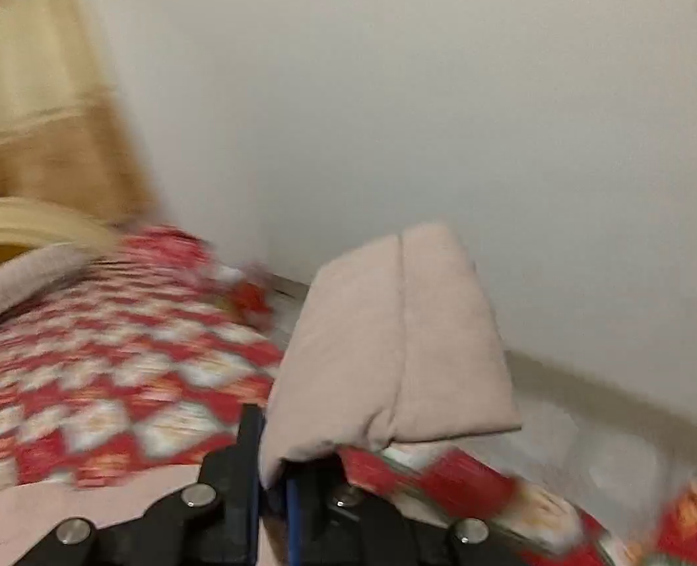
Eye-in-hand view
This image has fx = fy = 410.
What distance is the point at column 175, row 241 from the camera at? Tell me briefly.
Estimated at 1.39 m.
Depth order question: does the point at column 339, row 169 come after the point at column 476, row 132 going away from the camera?
yes
what is distance of the point at column 40, row 231 to the camera
Tell me briefly.
About 1.24 m.
depth from camera for the point at column 584, row 354
Answer in a sentence.
That's 0.91 m.
Compute the depth of the point at column 277, row 17 in camera coordinates. Tell me briefly.
Looks like 1.07 m.
Give me the depth of the point at column 179, row 47. Answer in a sentence.
I'd estimate 1.48 m.
